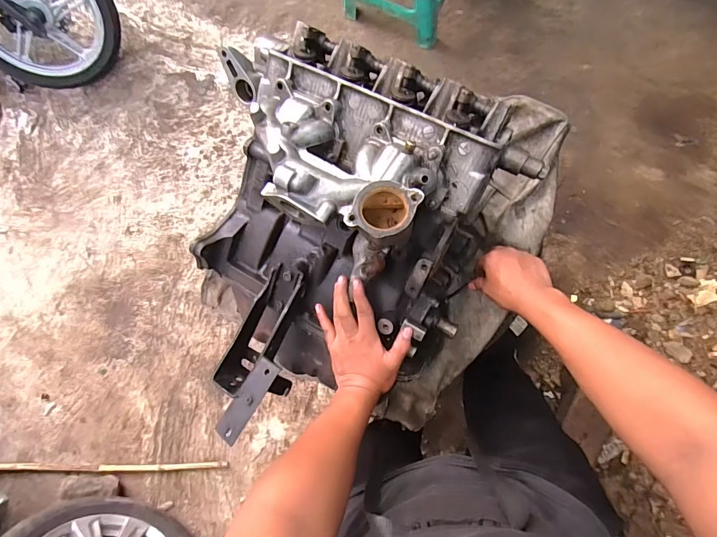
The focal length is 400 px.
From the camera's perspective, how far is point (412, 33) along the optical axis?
1.29 m

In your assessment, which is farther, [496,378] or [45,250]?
[45,250]

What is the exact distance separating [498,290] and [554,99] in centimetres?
94.2

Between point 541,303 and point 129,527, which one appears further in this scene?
point 129,527

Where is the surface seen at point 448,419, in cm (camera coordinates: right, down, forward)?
(26.9, 45.1, 118.4)

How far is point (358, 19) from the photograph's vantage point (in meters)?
1.30

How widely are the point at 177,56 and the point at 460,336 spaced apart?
4.559 ft

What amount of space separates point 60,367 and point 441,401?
4.372 ft

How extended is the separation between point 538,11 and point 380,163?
3.786 feet

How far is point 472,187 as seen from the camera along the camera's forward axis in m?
0.46

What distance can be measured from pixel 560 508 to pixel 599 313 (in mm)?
838

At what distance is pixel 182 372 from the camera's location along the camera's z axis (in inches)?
54.04

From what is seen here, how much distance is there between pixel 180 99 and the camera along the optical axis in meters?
1.40

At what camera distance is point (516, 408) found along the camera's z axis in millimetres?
1009

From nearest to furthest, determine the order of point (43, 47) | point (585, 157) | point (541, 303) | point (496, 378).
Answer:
point (541, 303) → point (496, 378) → point (585, 157) → point (43, 47)

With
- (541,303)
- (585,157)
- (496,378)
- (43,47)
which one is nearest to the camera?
(541,303)

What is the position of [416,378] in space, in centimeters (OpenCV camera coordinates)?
(9.7, 18.6, 67.0)

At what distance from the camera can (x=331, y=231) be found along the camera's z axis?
1.815 ft

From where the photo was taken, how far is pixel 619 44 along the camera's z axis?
1185mm

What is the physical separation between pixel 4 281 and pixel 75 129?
24.03 inches

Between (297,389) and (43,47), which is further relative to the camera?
(43,47)

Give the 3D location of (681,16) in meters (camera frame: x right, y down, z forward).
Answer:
(0.938, -0.732, 1.153)

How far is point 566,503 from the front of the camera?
47.2 centimetres
